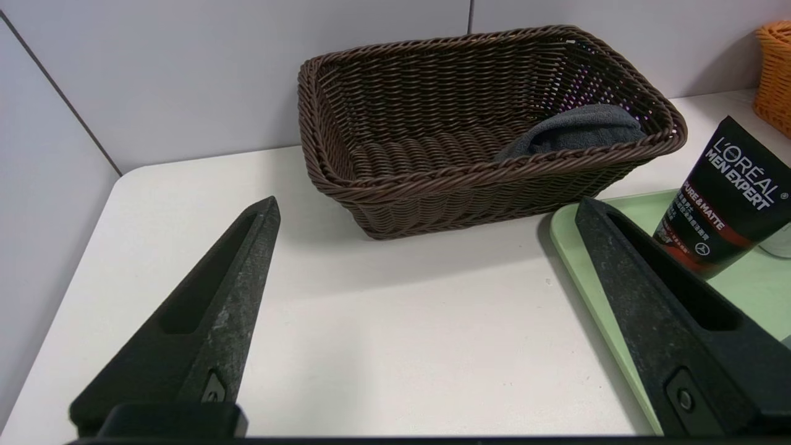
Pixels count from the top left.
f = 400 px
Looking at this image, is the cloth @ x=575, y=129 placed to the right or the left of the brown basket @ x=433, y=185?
right
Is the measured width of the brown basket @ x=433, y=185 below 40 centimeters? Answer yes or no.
Yes.
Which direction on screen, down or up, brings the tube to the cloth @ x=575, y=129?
up
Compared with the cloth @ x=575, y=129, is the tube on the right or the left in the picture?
right
